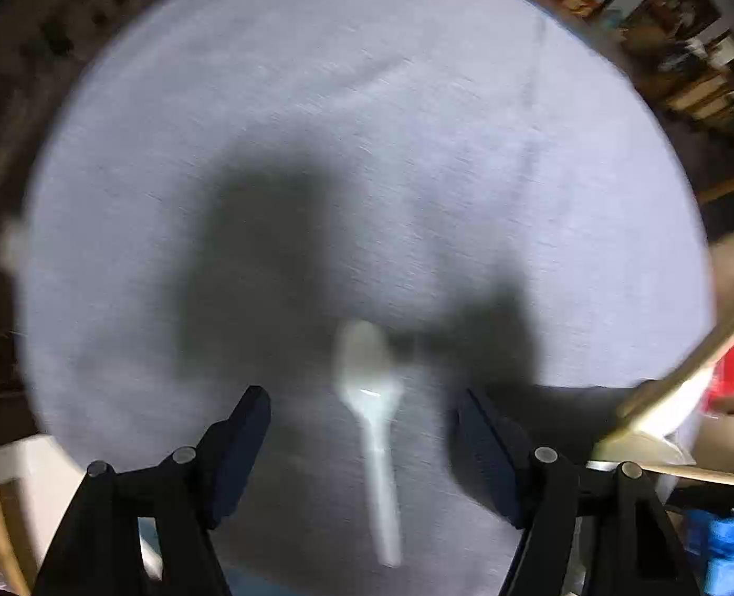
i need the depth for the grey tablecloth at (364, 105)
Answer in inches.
Estimated at 7.8 inches.

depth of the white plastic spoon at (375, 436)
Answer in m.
The white plastic spoon at (375, 436) sits about 0.163 meters away.

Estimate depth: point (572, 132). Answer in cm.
Maybe 25.7 centimeters.

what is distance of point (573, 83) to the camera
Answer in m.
The camera is 0.289 meters from point (573, 83).

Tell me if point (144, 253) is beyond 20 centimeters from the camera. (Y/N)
N

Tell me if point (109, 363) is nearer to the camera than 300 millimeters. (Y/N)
Y

